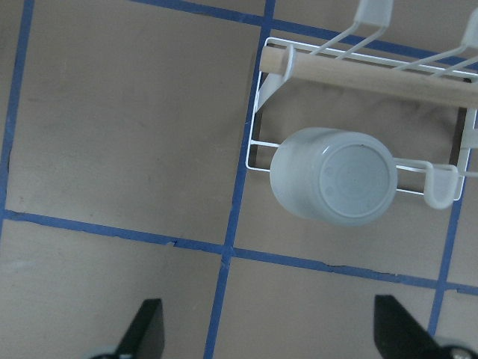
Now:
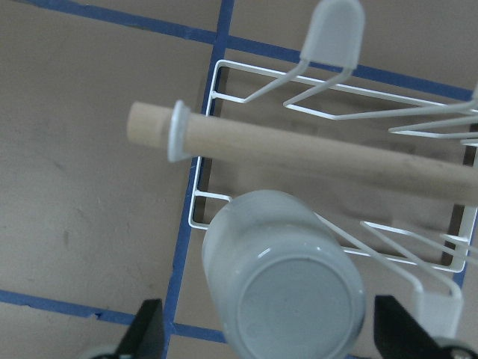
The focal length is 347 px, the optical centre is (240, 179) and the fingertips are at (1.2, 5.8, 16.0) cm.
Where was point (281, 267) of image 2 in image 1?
[346, 151]
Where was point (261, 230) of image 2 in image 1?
[327, 134]
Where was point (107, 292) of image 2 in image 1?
[181, 224]
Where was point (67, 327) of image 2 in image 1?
[149, 253]
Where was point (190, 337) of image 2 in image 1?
[246, 259]
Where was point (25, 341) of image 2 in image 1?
[116, 265]
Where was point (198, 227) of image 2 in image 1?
[253, 169]
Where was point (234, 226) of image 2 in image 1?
[304, 141]
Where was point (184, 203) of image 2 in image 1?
[240, 151]
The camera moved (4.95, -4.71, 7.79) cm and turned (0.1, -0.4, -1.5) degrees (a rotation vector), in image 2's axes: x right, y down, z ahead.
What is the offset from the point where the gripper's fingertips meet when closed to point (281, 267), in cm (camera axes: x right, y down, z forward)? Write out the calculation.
Match in image 1: (346, 151)
Lens distortion: small
Without the rotation = (346, 151) rotated by (-0.1, 0.4, 1.5) degrees = (349, 154)
Parallax in y = 154 - 267 = -113 px
Pixels from centre = 154 - 179 = -25 px
Depth = (focal length * move down - pixels from centre * move ahead) / parallax = (347 * (-4.71) - (-25) * 7.79) / (-113) = (-1634.37 - (-194.75)) / (-113) = -1439.62 / (-113) = 12.7 cm
Right of the camera = (x - centre x) * depth / focal length = (281 - 240) * 12.7 / 347 = 1.5 cm
Down from the camera = (y - centre y) * depth / focal length = (267 - 179) * 12.7 / 347 = 3.2 cm
From the fingertips = (right, down, depth) - fingertips = (1.5, 3.2, 12.7) - (1.2, 5.8, 16.0) = (0.3, -2.6, -3.3) cm
Would closing now pinch that exact spot? no
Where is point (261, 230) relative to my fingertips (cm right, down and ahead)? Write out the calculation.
Match in image 1: (327, 134)
Lens distortion: small
Without the rotation = (327, 134) rotated by (-0.1, 0.4, 1.5) degrees = (331, 137)
Parallax in y = 137 - 230 = -93 px
Pixels from centre = 137 - 179 = -42 px
Depth = (focal length * move down - pixels from centre * move ahead) / parallax = (347 * (-4.71) - (-42) * 7.79) / (-93) = (-1634.37 - (-327.18)) / (-93) = -1307.19 / (-93) = 14.1 cm
Right of the camera = (x - centre x) * depth / focal length = (261 - 240) * 14.1 / 347 = 0.9 cm
Down from the camera = (y - centre y) * depth / focal length = (230 - 179) * 14.1 / 347 = 2.1 cm
From the fingertips = (right, down, depth) - fingertips = (0.9, 2.1, 14.1) - (1.2, 5.8, 16.0) = (-0.3, -3.7, -1.9) cm
Would closing now pinch that exact spot? no
